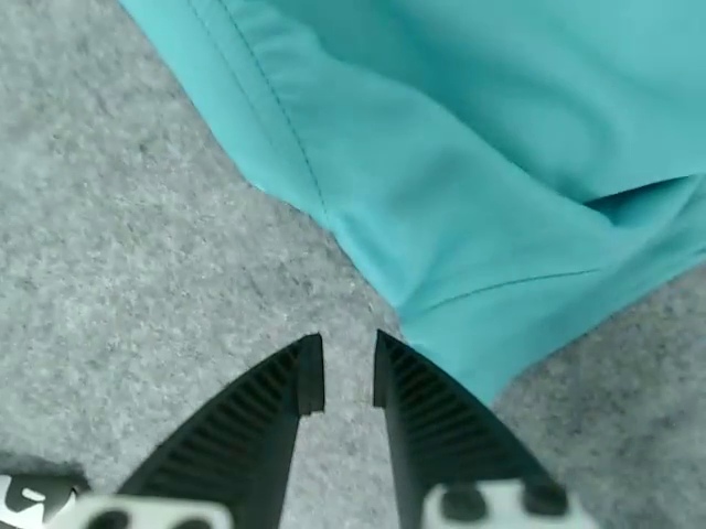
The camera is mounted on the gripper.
Prompt: From the camera, how far is the point at <464, 111>?
(A) 10.8 cm
(B) 16.4 cm
Response: B

Prompt: Depth reading at the point at <403, 222>?
(A) 16.8 cm
(B) 31.1 cm
Response: A

Prompt: Give the depth of the point at <75, 323> relative to the camera.
(A) 11.5 cm
(B) 19.1 cm
(C) 31.6 cm
(D) 7.0 cm
Response: B

Prompt: Is the point at <265, 202> in excess of 12 cm from the lens?
(A) No
(B) Yes
Response: B

Prompt: the depth at the point at <23, 488>?
(A) 38.9 cm
(B) 74.4 cm
(C) 20.3 cm
Response: C

Prompt: What distance separates the point at <513, 312> from the camera?
(A) 29.2 cm
(B) 17.9 cm
Response: B

Prompt: What distance separates the point at <414, 67> from the camera?
(A) 10.2 cm
(B) 16.0 cm
(C) 25.0 cm
(D) 6.5 cm
Response: B

